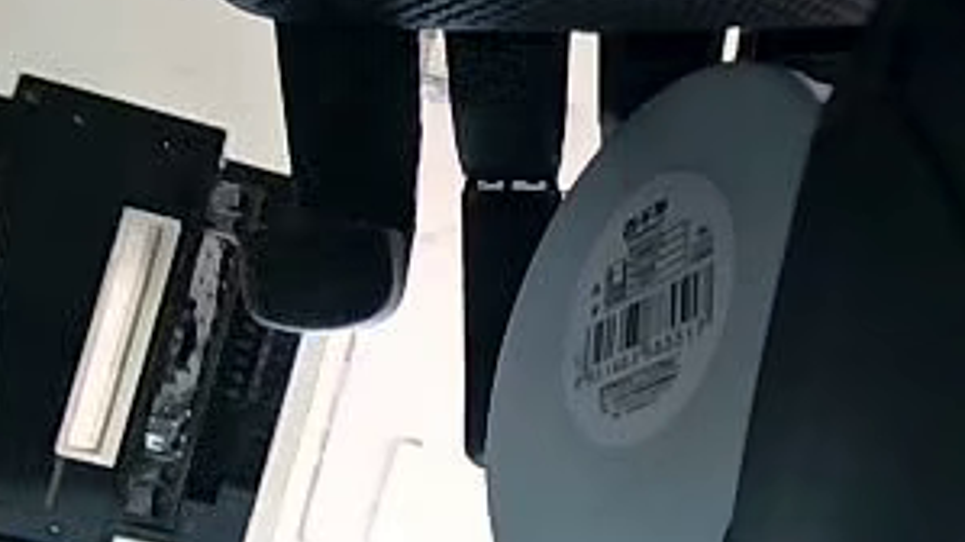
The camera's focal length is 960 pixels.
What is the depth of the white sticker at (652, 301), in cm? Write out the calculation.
Actual size ≈ 2.8 cm
Edge pixels: (605, 442), (694, 176)
Size in pixels = √((694 − 605)² + (442 − 176)²) = 280 px
Distance = focal length × actual size ÷ size in pixels = 960 × 2.8 ÷ 280 = 9.6 cm
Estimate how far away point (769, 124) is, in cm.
9.0
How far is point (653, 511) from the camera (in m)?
0.086
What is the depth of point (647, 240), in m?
0.099
